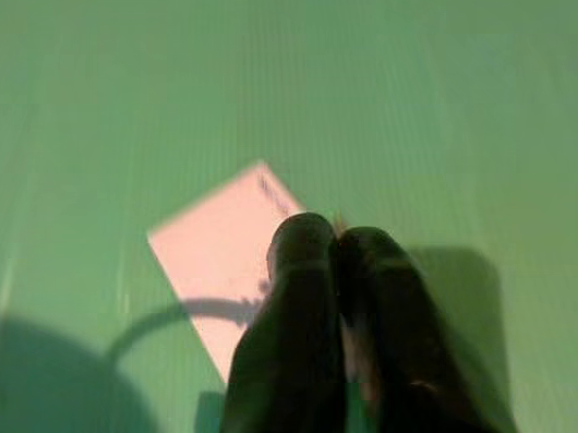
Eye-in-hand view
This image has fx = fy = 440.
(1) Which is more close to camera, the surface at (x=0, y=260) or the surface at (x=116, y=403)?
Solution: surface at (x=116, y=403)
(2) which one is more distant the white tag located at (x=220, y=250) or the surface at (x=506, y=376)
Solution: white tag located at (x=220, y=250)
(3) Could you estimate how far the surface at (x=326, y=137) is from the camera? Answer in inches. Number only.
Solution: 6.6
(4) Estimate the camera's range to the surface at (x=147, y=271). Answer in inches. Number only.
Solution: 5.9
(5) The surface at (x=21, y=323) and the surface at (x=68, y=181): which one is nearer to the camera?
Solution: surface at (x=21, y=323)
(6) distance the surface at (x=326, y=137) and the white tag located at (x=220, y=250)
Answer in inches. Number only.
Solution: 2.3
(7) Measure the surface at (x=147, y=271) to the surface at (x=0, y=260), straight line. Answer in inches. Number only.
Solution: 2.3
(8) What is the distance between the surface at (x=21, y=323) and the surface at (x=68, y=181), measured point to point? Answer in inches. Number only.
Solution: 2.2
